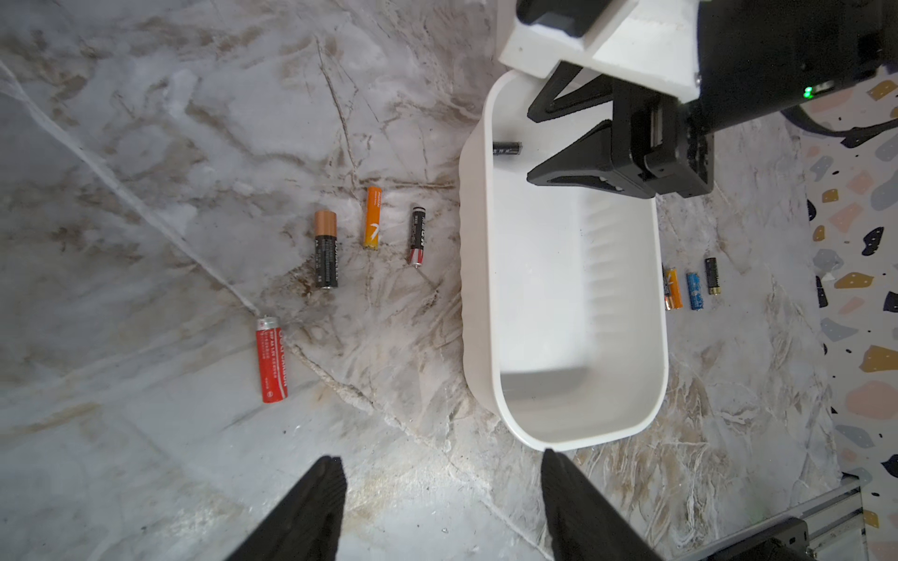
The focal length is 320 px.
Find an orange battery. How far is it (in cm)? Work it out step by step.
Location: (372, 223)
Edge pixels: (370, 248), (375, 186)
Size in pixels = sqrt((375 - 370)**2 + (248 - 186)**2) = 62 px
Real size ~ 4.2 cm
Depth = focal length * real size / size in pixels = 320 * 4.2 / 62 = 21.7 cm
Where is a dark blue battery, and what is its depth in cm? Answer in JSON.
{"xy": [693, 283], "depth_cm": 36.9}
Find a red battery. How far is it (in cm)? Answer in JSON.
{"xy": [269, 340], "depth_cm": 19.0}
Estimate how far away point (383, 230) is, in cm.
23.5
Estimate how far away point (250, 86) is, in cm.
20.8
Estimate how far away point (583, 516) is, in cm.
6.8
